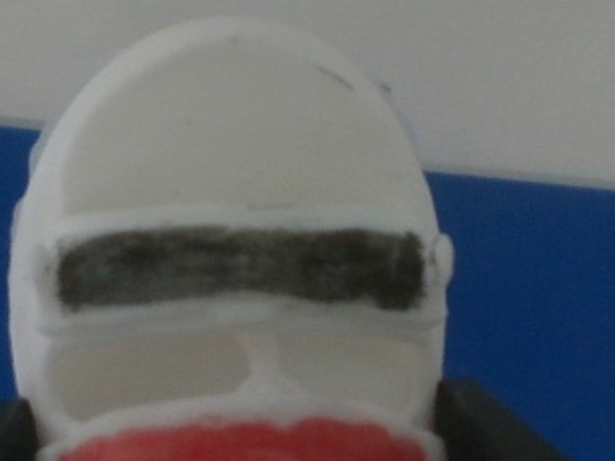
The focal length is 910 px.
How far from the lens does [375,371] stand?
10.4 cm

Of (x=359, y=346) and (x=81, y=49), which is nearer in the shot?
(x=359, y=346)

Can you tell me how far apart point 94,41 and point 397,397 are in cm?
10.3

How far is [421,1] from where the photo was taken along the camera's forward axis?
0.186 meters

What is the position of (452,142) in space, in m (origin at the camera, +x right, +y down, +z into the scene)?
(0.029, -0.018, 0.192)

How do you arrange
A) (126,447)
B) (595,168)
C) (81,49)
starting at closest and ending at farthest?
(126,447)
(81,49)
(595,168)

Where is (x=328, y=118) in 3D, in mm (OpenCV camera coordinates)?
(2, -13, 109)

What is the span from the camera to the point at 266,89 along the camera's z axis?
108 millimetres

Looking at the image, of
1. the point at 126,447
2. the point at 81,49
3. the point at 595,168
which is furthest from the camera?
the point at 595,168

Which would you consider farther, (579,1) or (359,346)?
(579,1)

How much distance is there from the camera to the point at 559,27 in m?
0.192

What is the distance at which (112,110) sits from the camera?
0.344 ft

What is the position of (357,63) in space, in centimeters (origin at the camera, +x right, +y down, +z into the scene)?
(1.0, -3.4, 18.6)

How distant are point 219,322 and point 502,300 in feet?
0.372

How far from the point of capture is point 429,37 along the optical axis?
0.616ft

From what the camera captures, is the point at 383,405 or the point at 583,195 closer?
the point at 383,405

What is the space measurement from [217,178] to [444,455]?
0.143 feet

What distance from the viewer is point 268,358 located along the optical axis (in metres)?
0.099

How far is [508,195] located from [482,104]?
0.78 inches

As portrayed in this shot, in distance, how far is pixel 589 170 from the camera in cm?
19.7

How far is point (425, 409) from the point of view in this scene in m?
0.113

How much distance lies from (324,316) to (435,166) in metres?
0.098
